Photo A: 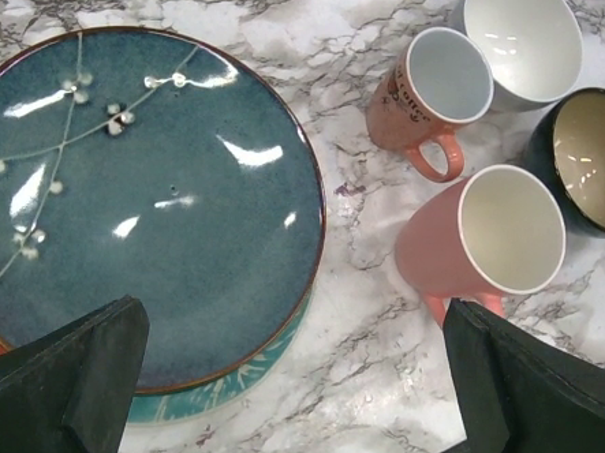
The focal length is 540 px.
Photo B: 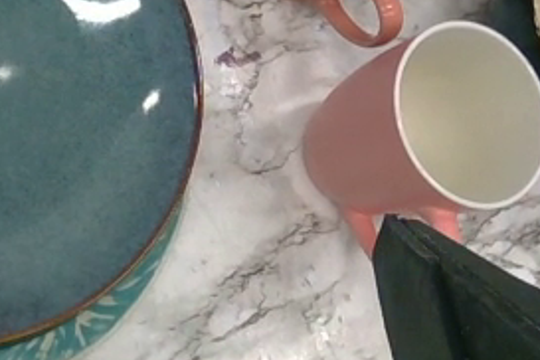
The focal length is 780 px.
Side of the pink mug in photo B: right.
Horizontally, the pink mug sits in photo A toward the right.
